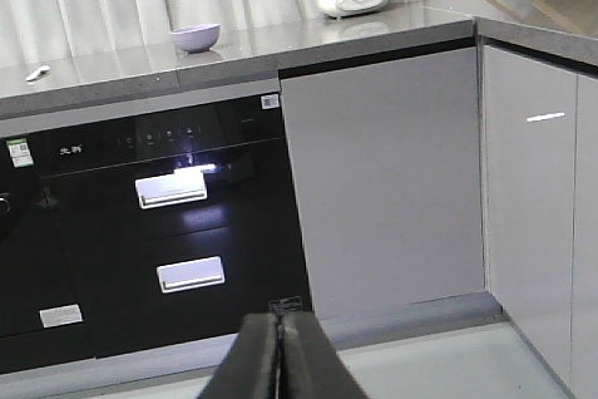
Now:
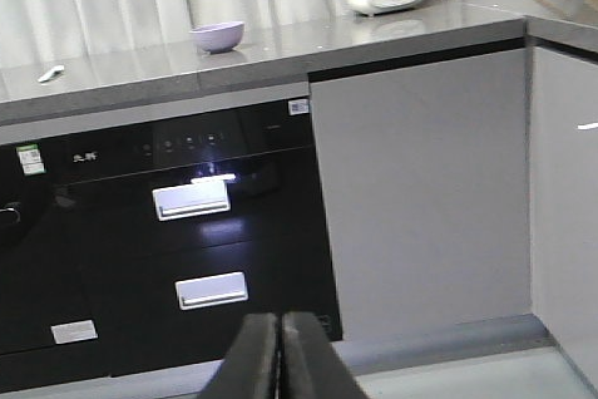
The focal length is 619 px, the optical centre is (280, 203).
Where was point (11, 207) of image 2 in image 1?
[2, 197]
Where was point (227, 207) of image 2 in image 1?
[205, 196]
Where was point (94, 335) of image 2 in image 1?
[80, 319]
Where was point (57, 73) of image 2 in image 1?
[42, 73]
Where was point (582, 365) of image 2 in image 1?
[530, 335]
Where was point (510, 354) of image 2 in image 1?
[470, 330]
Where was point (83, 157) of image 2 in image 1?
[69, 150]
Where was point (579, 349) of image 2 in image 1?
[528, 320]
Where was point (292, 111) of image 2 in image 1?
[264, 105]
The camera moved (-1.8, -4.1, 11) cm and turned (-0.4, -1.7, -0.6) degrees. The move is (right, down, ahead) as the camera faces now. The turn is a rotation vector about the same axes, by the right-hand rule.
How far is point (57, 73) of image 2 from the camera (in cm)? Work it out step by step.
Same point in image 1: (42, 73)
Lens distortion: small
Without the rotation = (42, 73) rotated by (0.4, 1.7, 0.6) degrees = (64, 68)
Disparity in x = 64 − 57 = 7 px, too small to triangulate
Depth ≈ 156.5 cm
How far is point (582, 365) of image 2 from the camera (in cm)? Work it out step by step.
Same point in image 1: (530, 335)
Lens distortion: small
Without the rotation = (530, 335) rotated by (0.4, 1.7, 0.6) degrees = (550, 335)
Disparity in x = 550 − 582 = -32 px
Pixels from centre = 550 − 280 = 270 px
Depth = (focal length × move right − pixels from centre × move ahead) / disparity = (619 × (-1.8) − 270 × 11) / (-32) = (-1114.2 − 2970) / (-32) = -4084.2 / (-32) = 127.6 cm
